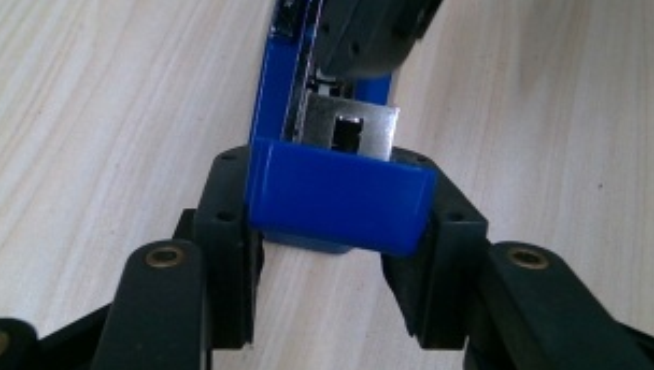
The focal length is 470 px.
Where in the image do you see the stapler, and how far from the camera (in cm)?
(338,198), 8.0 cm

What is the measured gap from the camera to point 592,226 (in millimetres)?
199

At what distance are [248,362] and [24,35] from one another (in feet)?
0.59

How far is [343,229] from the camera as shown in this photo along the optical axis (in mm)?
81

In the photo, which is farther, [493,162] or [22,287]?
[493,162]

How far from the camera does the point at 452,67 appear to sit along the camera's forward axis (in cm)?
22.0

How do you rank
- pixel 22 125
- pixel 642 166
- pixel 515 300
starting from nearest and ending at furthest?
1. pixel 515 300
2. pixel 22 125
3. pixel 642 166

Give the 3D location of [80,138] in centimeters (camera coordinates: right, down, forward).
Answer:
(-10.5, -2.0, 19.0)

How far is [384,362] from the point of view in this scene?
0.17 m

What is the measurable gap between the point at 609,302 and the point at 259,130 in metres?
0.15

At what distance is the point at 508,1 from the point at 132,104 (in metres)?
0.19

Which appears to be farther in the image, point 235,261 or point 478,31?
point 478,31

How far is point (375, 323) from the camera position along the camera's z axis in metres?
0.18

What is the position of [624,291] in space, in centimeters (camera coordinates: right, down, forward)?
(11.6, 4.2, 19.1)

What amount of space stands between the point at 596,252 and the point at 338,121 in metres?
0.15

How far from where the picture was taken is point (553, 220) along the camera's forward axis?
19.9 centimetres

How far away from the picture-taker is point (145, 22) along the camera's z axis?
21.4 centimetres

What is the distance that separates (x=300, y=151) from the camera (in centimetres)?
7.9
